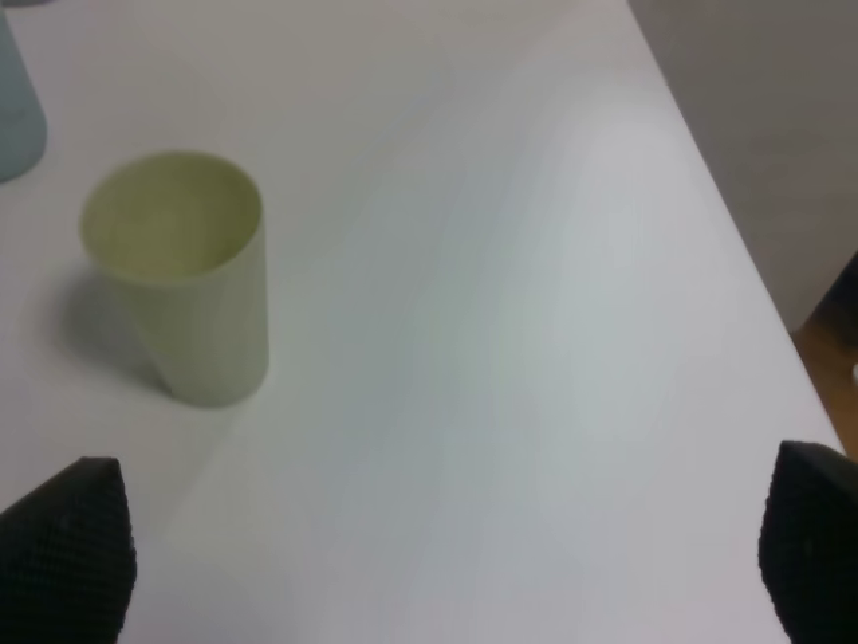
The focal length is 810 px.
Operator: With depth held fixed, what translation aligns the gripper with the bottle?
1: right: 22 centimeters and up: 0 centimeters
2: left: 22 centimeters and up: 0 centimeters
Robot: 2: left: 22 centimeters and up: 0 centimeters
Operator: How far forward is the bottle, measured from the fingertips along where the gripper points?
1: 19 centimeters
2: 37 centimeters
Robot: 2: 37 centimeters
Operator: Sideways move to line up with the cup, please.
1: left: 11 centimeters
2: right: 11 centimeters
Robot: 1: left: 11 centimeters
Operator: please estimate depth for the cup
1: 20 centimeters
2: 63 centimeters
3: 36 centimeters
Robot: 3: 36 centimeters
